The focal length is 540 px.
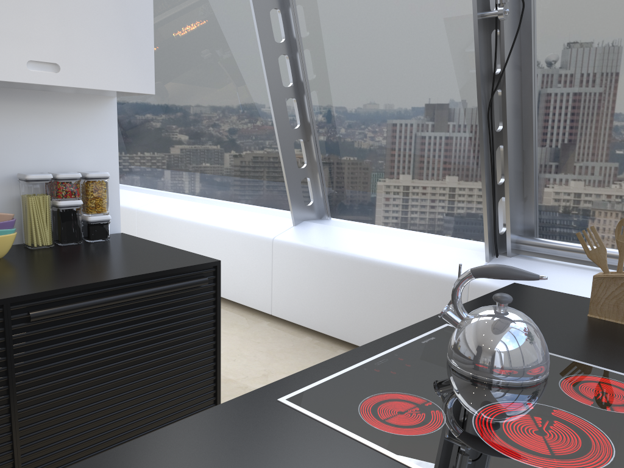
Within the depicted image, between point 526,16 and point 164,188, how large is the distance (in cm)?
413

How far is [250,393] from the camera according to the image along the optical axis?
3.45 feet

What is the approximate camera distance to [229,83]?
4.39 meters

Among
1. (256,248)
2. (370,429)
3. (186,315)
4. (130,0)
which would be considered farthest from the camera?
(256,248)

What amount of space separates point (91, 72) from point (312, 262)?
75.8 inches

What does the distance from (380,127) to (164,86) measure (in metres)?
2.45

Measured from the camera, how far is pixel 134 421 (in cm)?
200

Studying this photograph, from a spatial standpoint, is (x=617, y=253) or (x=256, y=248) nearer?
(x=617, y=253)

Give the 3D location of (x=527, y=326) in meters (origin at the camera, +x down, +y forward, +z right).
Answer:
(0.20, 1.16, 0.46)

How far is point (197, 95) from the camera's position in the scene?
15.6 feet

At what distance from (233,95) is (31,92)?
2.23m

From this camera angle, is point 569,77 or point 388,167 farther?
point 388,167

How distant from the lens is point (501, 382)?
1128 millimetres

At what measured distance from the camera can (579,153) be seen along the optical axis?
2.76m

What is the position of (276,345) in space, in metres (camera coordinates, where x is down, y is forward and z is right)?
(0.74, 3.56, -0.23)

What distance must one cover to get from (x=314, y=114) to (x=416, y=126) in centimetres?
85

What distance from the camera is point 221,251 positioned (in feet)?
14.2

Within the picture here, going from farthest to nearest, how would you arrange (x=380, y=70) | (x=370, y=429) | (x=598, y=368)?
(x=380, y=70), (x=598, y=368), (x=370, y=429)

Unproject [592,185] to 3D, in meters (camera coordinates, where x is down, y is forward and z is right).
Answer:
(-0.25, 2.77, 1.44)

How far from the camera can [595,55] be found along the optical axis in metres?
2.54

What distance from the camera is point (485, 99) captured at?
8.86 ft

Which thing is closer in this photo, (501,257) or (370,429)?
(370,429)

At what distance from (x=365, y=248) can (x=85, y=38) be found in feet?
6.61
